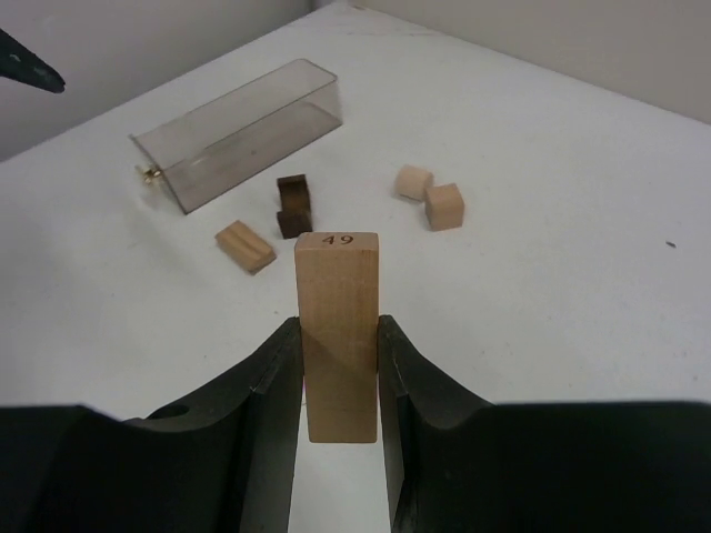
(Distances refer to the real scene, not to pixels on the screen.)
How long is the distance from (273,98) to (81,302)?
1.026 ft

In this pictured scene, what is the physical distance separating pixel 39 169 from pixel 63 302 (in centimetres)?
24.8

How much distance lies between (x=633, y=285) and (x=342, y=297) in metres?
0.324

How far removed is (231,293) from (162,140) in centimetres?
19.9

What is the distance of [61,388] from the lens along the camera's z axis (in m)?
0.356

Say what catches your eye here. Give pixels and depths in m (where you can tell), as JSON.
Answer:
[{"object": "clear plastic box", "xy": [239, 133]}, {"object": "post block", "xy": [337, 278], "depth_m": 0.132}]

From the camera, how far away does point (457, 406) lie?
0.074m

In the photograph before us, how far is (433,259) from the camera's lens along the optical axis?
0.399 m

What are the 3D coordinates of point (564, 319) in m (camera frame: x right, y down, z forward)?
(0.165, 0.039, 0.347)

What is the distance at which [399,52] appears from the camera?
64.0cm

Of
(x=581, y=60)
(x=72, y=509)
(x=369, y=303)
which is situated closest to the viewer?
(x=72, y=509)

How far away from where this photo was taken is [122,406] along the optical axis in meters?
0.340

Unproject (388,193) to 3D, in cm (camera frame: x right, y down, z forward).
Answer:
(3.2, -7.9, 45.7)

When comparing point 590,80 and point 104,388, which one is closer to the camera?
point 104,388

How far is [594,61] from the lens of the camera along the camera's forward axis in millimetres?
521

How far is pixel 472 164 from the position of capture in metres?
0.472

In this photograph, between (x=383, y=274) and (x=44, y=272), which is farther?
(x=44, y=272)

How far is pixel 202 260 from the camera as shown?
1.402 feet
